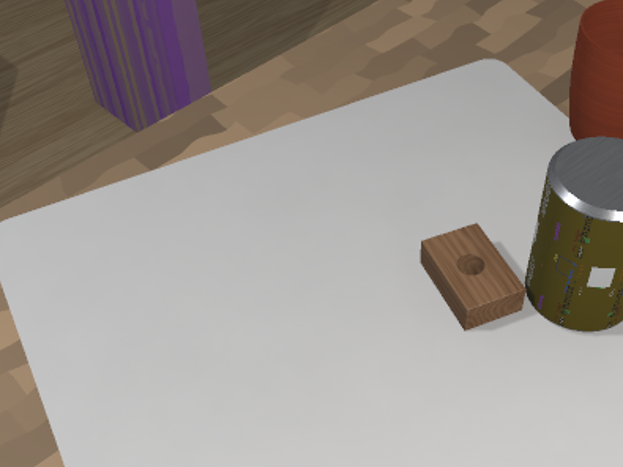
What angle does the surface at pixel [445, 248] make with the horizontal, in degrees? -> 0
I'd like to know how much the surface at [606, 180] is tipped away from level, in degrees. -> 0
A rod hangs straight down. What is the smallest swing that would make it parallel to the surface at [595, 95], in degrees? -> 3
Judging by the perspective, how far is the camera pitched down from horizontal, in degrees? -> 46
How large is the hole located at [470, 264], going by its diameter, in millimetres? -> 19
